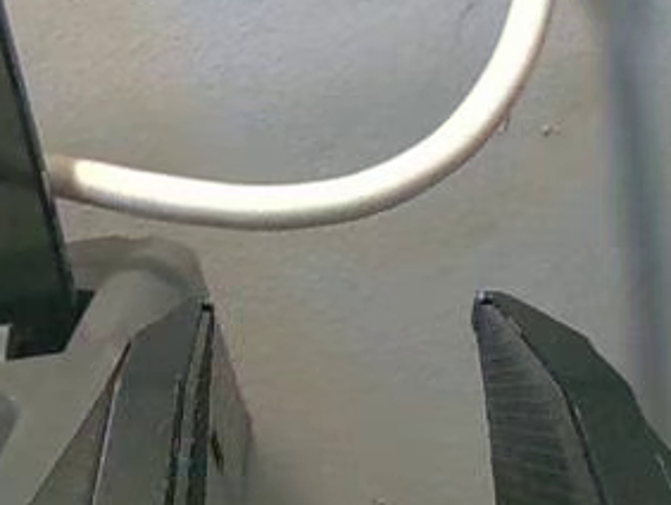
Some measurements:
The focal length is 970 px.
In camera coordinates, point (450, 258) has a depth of 58.6cm.
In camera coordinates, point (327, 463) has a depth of 62.6cm.
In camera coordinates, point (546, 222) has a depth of 58.0cm.
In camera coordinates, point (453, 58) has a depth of 53.9cm.
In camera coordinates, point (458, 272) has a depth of 59.0cm.
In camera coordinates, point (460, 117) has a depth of 38.2cm.
